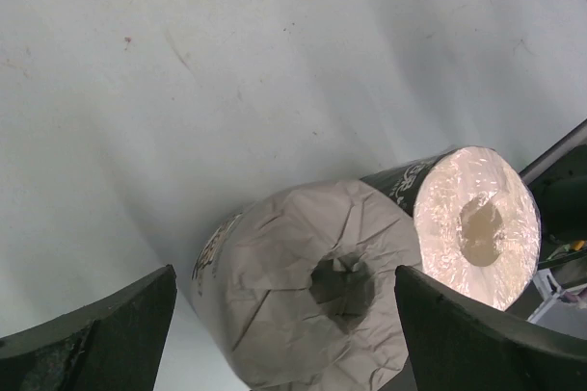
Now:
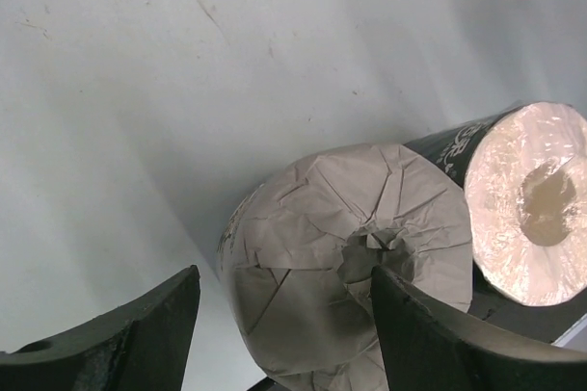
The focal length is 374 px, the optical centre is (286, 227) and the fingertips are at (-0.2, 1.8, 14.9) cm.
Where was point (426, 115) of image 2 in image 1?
[378, 153]
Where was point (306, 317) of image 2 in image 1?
[284, 332]
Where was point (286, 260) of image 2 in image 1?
[267, 282]
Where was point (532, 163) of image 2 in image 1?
[467, 196]
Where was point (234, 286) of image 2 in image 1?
[218, 307]
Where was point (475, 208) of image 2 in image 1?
[423, 234]
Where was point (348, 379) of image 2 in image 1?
[322, 389]
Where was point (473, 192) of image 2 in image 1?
[421, 221]
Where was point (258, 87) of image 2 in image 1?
[228, 127]
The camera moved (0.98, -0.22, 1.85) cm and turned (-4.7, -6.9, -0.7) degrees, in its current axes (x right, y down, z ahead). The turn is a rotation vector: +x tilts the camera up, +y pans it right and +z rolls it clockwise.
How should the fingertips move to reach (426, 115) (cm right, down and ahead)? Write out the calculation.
Same point in image 1: (378, 153)
Lens distortion: small
Corrected for the turn = (378, 153) rotated by (4.7, 6.9, 0.7) degrees = (431, 118)
Parallax in x = 431 - 426 = 5 px, too small to triangulate
Depth by eye ~ 27.8 cm
Right of the camera = (x - centre x) * depth / focal length = (426 - 286) * 27.8 / 374 = 10.4 cm
Down from the camera = (y - centre y) * depth / focal length = (115 - 227) * 27.8 / 374 = -8.3 cm
Offset = (right, down, depth) - fingertips = (10.4, -8.3, 27.8) - (-0.2, 1.8, 14.9) = (10.6, -10.1, 12.9) cm
Between the fingers? no
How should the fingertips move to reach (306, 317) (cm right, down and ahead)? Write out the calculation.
Same point in image 1: (284, 332)
Lens distortion: small
Corrected for the turn = (284, 332) rotated by (4.7, 6.9, 0.7) degrees = (328, 300)
Parallax in x = 328 - 306 = 22 px
Pixels from centre = 328 - 286 = 42 px
Depth = (focal length * move right - pixels from centre * move ahead) / parallax = (374 * 0.98 - 42 * 1.85) / 22 = (366.52 - 77.7) / 22 = 288.82 / 22 = 13.1 cm
Right of the camera = (x - centre x) * depth / focal length = (306 - 286) * 13.1 / 374 = 0.7 cm
Down from the camera = (y - centre y) * depth / focal length = (317 - 227) * 13.1 / 374 = 3.2 cm
Offset = (right, down, depth) - fingertips = (0.7, 3.2, 13.1) - (-0.2, 1.8, 14.9) = (0.9, 1.4, -1.8) cm
Between the fingers? yes
